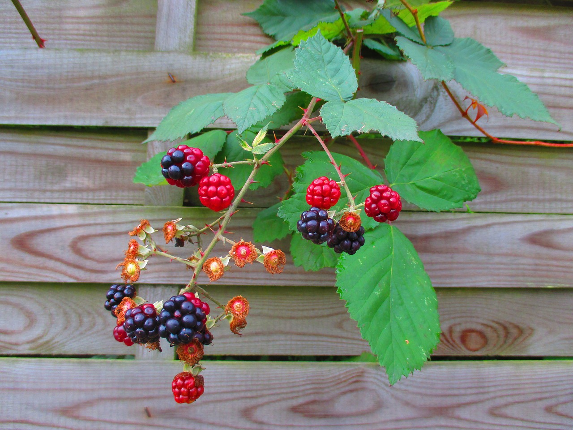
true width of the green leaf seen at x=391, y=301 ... 4.4 cm.
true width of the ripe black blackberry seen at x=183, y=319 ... 2.0 cm.
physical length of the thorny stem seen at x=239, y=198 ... 9.9 cm.
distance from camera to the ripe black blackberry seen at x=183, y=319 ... 16.2 cm.
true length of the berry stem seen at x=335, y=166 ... 4.0 cm.
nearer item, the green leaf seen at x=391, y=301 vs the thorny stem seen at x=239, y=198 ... The thorny stem.
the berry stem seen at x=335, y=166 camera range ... 17.5 cm.
